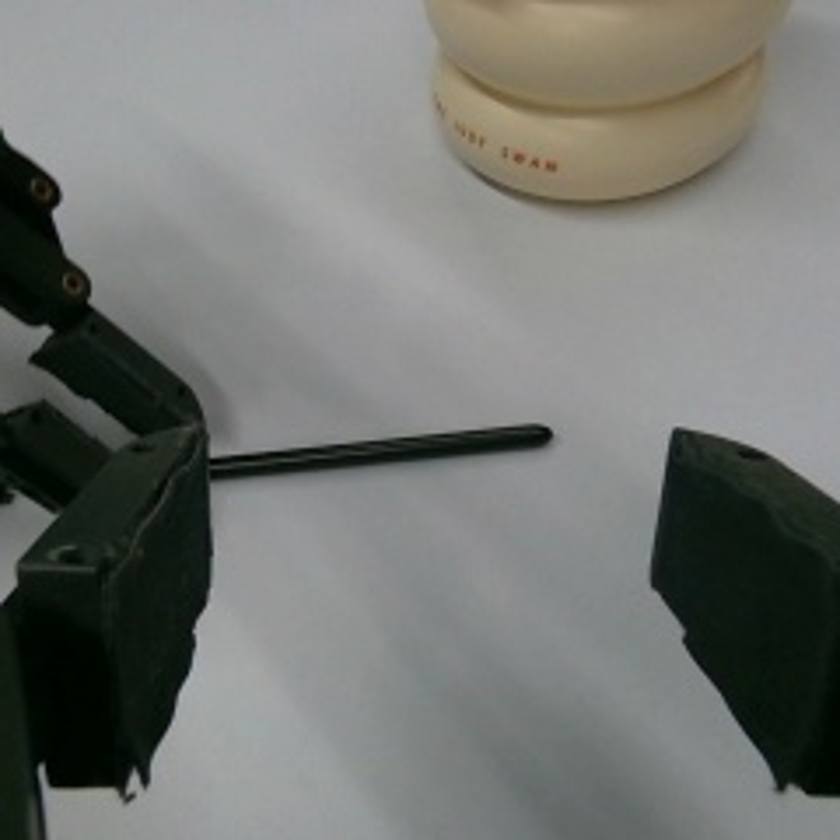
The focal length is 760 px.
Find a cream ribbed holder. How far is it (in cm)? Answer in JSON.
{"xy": [593, 92], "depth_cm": 19.9}
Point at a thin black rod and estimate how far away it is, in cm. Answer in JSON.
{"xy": [505, 439], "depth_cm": 19.1}
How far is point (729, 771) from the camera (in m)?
0.144
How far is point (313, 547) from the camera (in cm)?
18.6
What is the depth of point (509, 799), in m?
0.148
